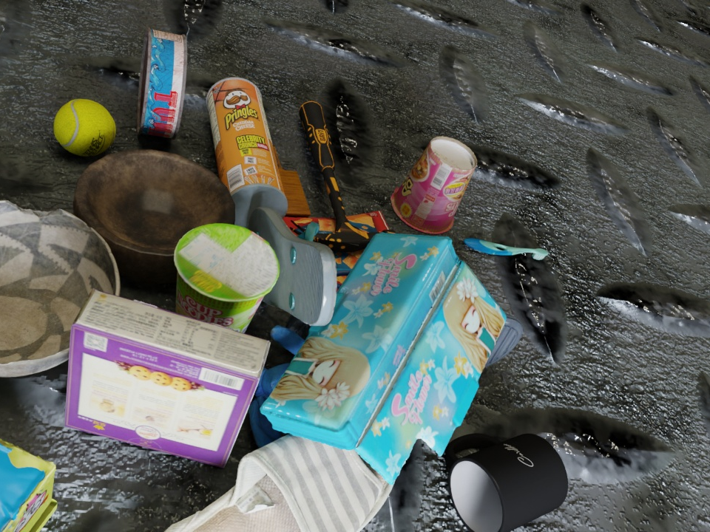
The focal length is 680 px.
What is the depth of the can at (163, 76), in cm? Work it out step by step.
Edge pixels: (168, 32), (156, 135)
True span across the line of sight ≈ 13.0 cm
Span in the image = √((168 - 156)² + (135 - 32)²) = 104 px
Depth = focal length × true span / span in the image = 680 × 13.0 / 104 = 85.0 cm
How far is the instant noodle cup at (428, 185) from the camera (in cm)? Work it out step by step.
Edge pixels: (452, 138), (416, 230)
True span across the line of sight ≈ 13.7 cm
Span in the image = √((452 - 416)² + (230 - 138)²) = 99 px
Depth = focal length × true span / span in the image = 680 × 13.7 / 99 = 94.1 cm
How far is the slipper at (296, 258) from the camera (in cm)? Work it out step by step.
Edge pixels: (256, 208), (326, 324)
True span across the line of sight ≈ 13.7 cm
Span in the image = √((326 - 256)² + (324 - 208)²) = 135 px
Depth = focal length × true span / span in the image = 680 × 13.7 / 135 = 69.0 cm
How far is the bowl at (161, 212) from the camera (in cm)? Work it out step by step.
Edge pixels: (77, 181), (175, 277)
True span across the line of sight ≈ 14.8 cm
Span in the image = √((175 - 77)² + (277 - 181)²) = 137 px
Depth = focal length × true span / span in the image = 680 × 14.8 / 137 = 73.5 cm
